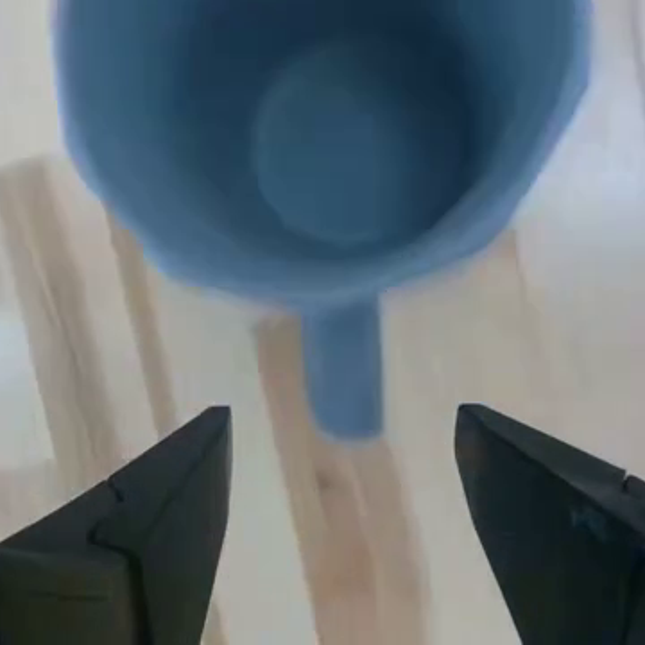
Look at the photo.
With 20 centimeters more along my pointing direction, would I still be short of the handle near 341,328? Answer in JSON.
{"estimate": false}
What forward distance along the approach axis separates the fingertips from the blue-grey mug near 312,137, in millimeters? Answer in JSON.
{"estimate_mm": 98}
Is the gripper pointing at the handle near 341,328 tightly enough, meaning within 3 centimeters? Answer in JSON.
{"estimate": true}
